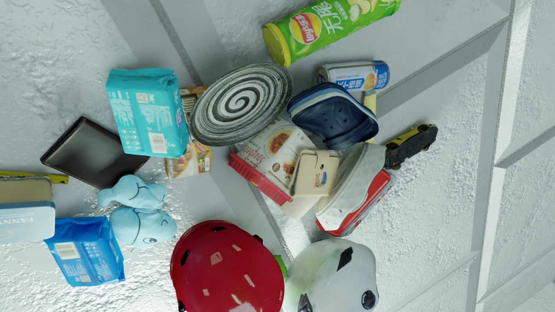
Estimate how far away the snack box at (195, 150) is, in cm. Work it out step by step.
Edge pixels: (183, 88), (189, 175)
Physical span: about 14.1 cm
Span in the image = sqrt((189 - 183)^2 + (175 - 88)^2) = 87 px
Focal length: about 400 px
Distance from the camera = focal length * physical span / span in the image = 400 * 14.1 / 87 = 64.8 cm
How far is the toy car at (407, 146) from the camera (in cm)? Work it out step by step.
Edge pixels: (384, 165), (438, 129)
Physical span: about 14.9 cm
Span in the image = sqrt((438 - 384)^2 + (165 - 129)^2) = 65 px
Distance from the camera = focal length * physical span / span in the image = 400 * 14.9 / 65 = 91.7 cm
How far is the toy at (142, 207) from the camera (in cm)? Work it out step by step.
Edge pixels: (125, 175), (150, 246)
Physical span: about 12.7 cm
Span in the image = sqrt((150 - 125)^2 + (246 - 175)^2) = 75 px
Distance from the camera = focal length * physical span / span in the image = 400 * 12.7 / 75 = 67.7 cm
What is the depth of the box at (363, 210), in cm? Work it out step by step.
Edge pixels: (325, 233), (396, 178)
Physical span: about 21.3 cm
Span in the image = sqrt((396 - 325)^2 + (233 - 178)^2) = 90 px
Distance from the camera = focal length * physical span / span in the image = 400 * 21.3 / 90 = 94.7 cm
